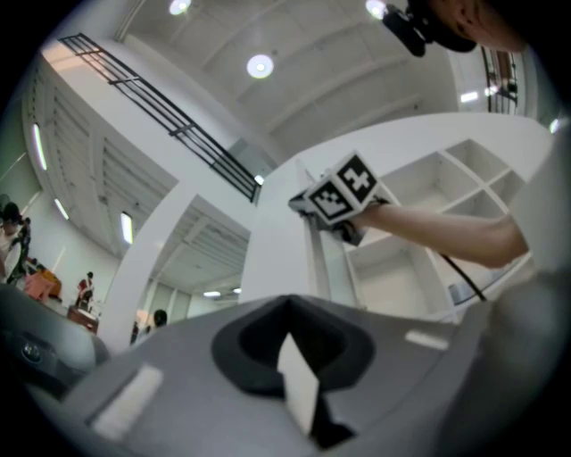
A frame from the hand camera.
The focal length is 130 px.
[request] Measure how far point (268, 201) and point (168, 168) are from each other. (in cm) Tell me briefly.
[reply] From point (268, 201) to point (168, 168) it is 124 cm.
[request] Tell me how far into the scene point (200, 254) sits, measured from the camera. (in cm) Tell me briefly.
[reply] In camera coordinates, point (200, 254) has a depth of 250 cm.
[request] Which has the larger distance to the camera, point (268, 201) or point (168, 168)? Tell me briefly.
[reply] Of the two, point (268, 201) and point (168, 168), the farther is point (268, 201).
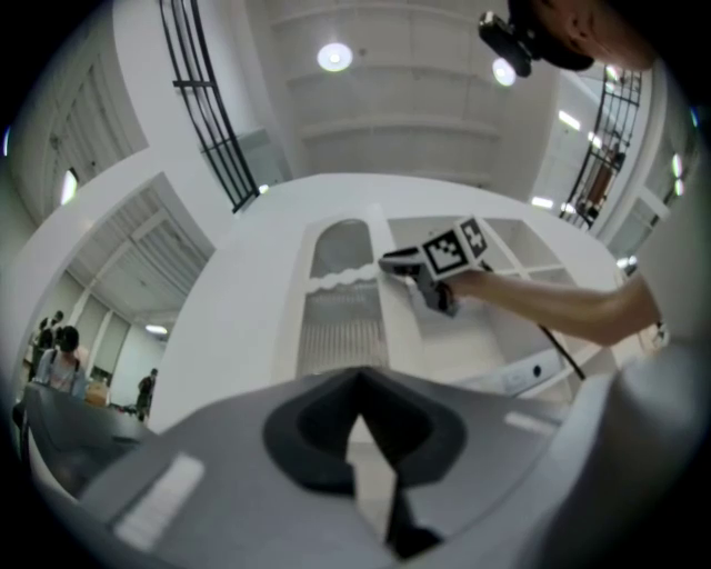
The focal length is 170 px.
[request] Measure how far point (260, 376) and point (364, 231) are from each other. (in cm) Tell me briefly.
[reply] From point (260, 376) to point (364, 231) it is 64 cm.
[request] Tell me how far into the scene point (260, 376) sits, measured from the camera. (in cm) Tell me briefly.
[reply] In camera coordinates, point (260, 376) has a depth of 52 cm.
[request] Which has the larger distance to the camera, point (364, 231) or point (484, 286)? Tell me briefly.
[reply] Of the two, point (364, 231) and point (484, 286), the farther is point (364, 231).
